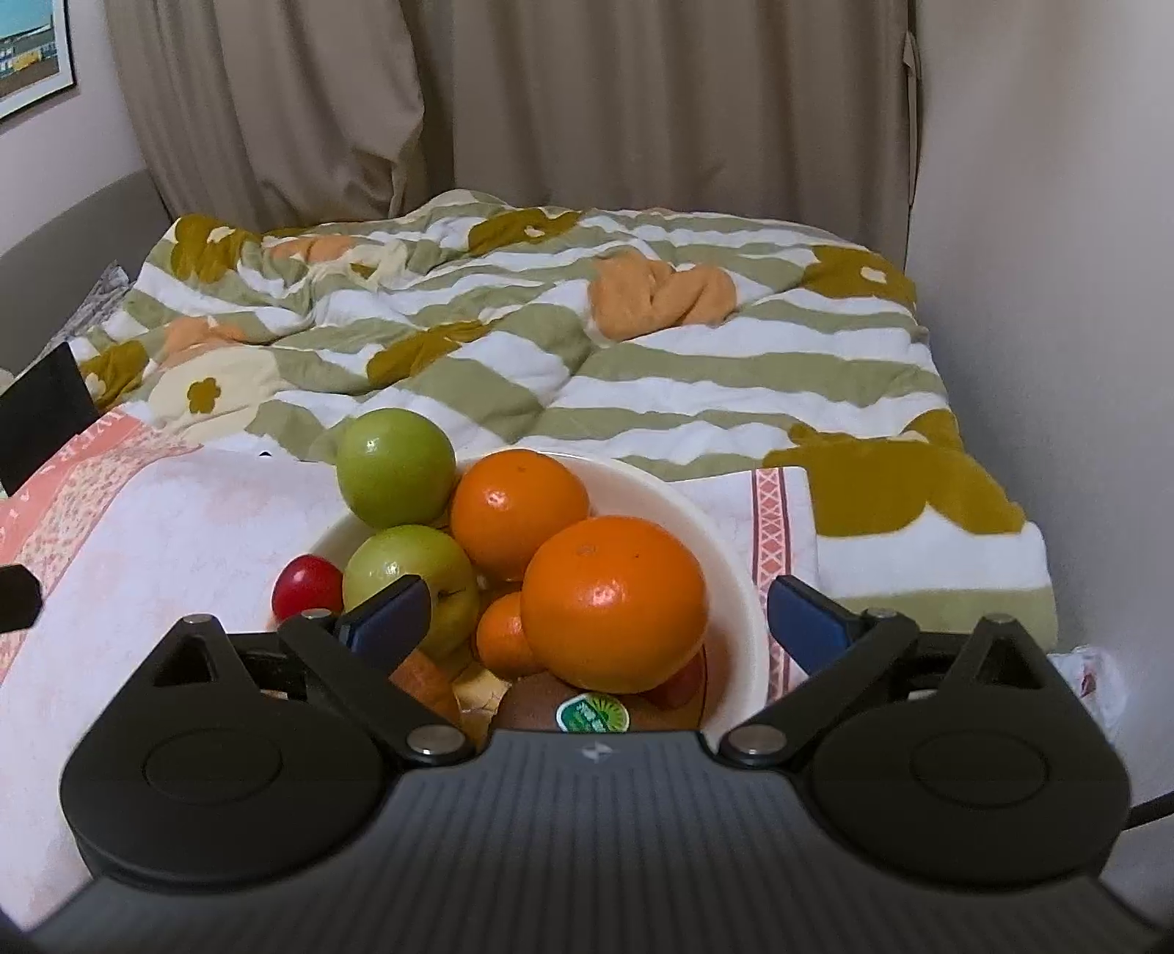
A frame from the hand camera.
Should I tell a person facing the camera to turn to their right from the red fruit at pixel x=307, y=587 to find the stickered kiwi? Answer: no
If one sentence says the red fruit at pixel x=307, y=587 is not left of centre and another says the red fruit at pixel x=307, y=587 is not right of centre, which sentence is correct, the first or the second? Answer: the second
